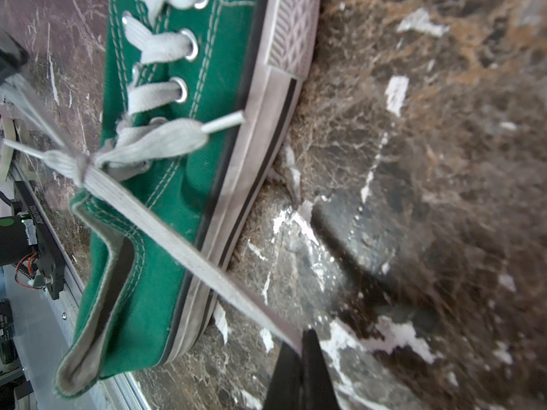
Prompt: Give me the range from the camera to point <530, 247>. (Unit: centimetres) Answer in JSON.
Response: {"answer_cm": 6.2}

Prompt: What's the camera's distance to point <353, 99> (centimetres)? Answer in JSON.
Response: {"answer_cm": 8.9}

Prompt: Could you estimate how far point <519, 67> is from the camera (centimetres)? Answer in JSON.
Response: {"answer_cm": 5.9}

